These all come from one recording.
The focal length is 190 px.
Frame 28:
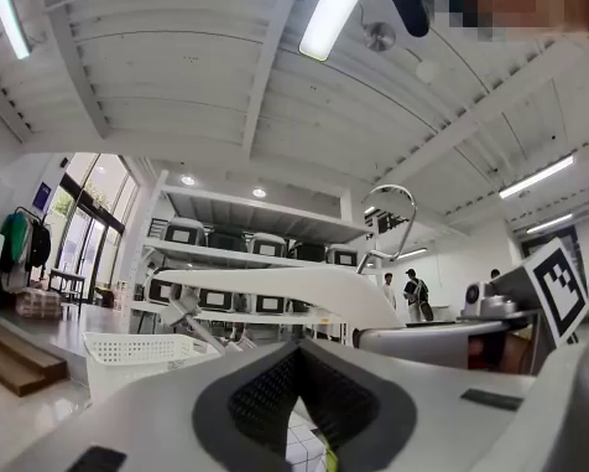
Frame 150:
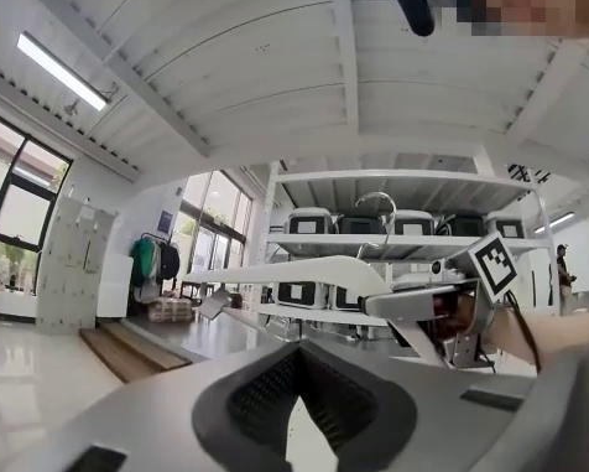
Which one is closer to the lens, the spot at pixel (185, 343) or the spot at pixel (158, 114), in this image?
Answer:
spot at pixel (158, 114)
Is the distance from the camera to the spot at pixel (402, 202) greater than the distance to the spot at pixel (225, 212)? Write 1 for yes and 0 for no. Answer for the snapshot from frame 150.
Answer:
0
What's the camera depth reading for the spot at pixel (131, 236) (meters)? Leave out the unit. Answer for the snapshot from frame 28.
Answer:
4.38
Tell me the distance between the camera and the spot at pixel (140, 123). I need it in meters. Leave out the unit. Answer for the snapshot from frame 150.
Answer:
1.72
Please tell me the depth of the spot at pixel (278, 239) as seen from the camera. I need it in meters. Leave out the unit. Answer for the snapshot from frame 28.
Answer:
1.53
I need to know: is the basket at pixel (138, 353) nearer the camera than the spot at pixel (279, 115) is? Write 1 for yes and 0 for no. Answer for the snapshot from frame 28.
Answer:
1
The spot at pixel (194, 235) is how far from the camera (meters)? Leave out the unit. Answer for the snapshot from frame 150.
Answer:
4.11
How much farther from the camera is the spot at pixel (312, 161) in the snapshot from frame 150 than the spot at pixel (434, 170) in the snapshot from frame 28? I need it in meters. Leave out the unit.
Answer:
2.91
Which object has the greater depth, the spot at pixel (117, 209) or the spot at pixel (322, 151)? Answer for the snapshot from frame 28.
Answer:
spot at pixel (117, 209)
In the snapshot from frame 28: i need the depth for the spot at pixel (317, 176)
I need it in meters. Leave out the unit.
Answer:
2.37
